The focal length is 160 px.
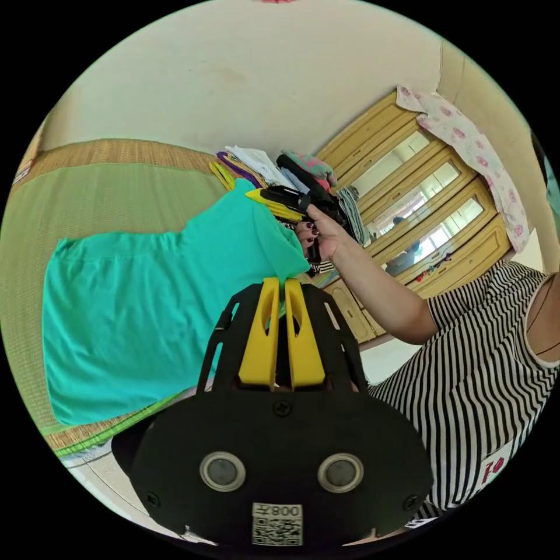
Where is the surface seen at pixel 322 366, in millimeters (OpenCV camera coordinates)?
(18, 37, 65)

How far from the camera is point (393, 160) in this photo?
103.5cm

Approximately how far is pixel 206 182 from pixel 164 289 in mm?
619

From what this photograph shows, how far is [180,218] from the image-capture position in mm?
450

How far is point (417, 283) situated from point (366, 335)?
75.4 centimetres

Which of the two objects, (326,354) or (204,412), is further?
(326,354)

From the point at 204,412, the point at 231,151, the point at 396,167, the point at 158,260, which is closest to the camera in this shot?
the point at 204,412

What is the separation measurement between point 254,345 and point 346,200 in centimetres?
116.0

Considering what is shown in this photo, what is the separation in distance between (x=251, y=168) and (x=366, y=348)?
6.042 feet

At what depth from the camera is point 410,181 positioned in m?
1.02

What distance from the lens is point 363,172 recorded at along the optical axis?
119.1cm

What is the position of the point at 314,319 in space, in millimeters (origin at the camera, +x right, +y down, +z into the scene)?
(18, 20, 87)

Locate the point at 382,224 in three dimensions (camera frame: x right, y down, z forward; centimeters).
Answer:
(97.3, -56.0, 132.7)

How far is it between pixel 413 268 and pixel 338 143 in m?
1.42

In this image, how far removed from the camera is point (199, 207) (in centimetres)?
53.8

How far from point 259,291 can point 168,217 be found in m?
0.51

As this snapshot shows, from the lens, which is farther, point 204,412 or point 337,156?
point 337,156

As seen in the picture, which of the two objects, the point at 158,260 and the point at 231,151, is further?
the point at 231,151

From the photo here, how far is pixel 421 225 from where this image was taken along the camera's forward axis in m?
1.12

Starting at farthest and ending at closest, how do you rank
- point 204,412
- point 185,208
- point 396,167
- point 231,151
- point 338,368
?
1. point 396,167
2. point 231,151
3. point 185,208
4. point 338,368
5. point 204,412

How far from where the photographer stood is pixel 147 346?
0.747 feet

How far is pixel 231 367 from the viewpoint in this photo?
6.4 cm

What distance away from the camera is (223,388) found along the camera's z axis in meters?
0.06
